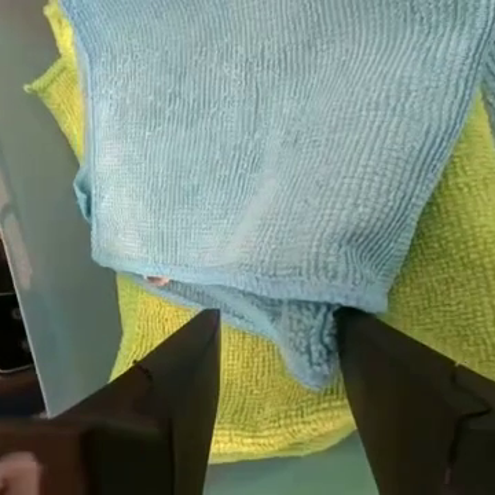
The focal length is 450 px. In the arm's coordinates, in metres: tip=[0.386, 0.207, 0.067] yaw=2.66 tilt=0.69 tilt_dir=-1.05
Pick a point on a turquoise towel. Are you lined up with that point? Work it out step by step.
Turquoise towel: at (275, 138)
Going straight down, the gripper lands at: (284, 324)
Error right in the picture ≈ -0.012 m
Error up in the picture ≈ 0.050 m
Picture right, in the arm's axes = (cos(yaw), sin(yaw)) = (cos(2.66), sin(2.66)) = (-0.886, 0.463)
Picture up, in the arm's axes = (-sin(yaw), cos(yaw)) = (-0.463, -0.886)
Move = error right * picture right + error up * picture up = -0.012 * (-0.886, 0.463) + 0.050 * (-0.463, -0.886) = (-0.013, -0.050) m
Goal = tip + move = (0.386, 0.207) + (-0.013, -0.050) = (0.373, 0.157) m
Distance to move = sqrt((-0.013)^2 + (-0.050)^2) = 0.052 m
Lined up (within 0.02 m)? 0.052 >= 0.02, so no
